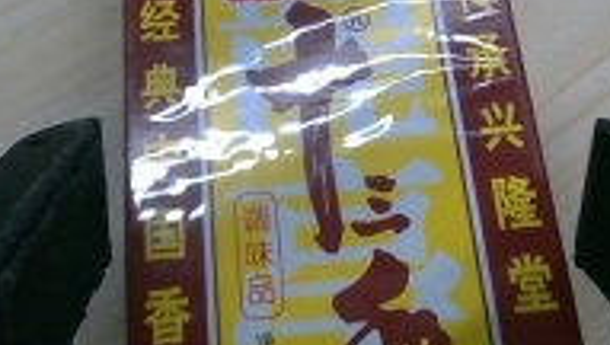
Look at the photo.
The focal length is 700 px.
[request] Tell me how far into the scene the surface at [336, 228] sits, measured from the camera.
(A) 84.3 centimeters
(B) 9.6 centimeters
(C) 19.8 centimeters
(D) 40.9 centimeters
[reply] (B)
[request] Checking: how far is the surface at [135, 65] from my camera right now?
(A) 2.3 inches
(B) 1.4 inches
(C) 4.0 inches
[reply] (C)
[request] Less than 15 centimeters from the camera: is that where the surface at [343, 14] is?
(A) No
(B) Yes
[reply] (B)
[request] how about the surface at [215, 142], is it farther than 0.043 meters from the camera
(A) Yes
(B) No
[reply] (A)
